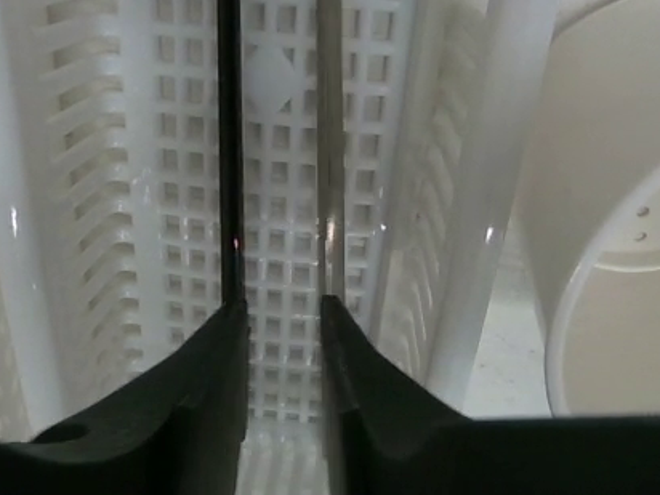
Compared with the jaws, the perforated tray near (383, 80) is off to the right.
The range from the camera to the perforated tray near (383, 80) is 148 millimetres.
